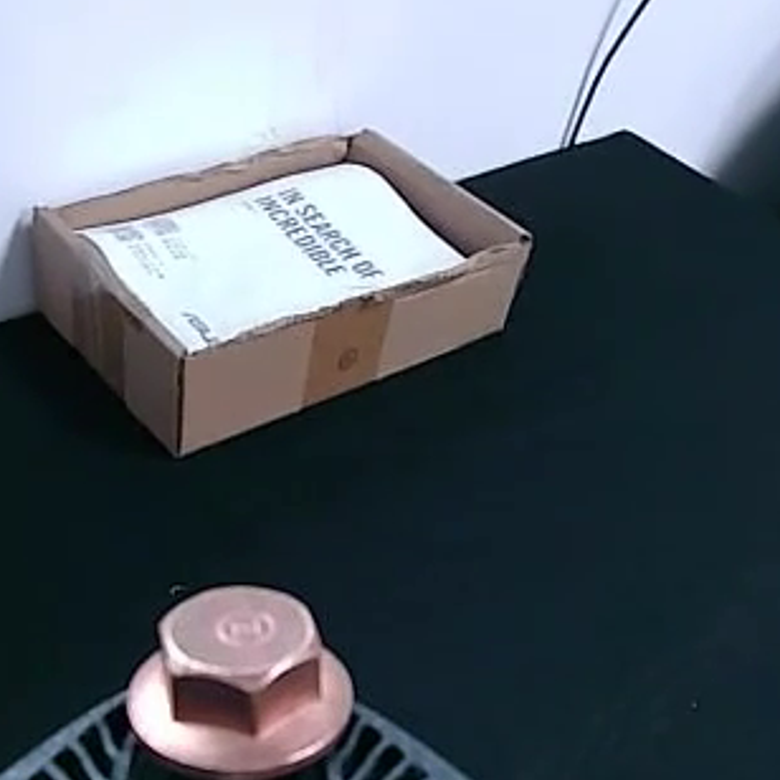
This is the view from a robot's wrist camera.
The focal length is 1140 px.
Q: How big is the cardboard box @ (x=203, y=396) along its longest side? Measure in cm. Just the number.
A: 22.3
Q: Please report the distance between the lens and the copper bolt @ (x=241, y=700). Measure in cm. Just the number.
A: 11.1
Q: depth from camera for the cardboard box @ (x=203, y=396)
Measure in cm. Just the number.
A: 48.0
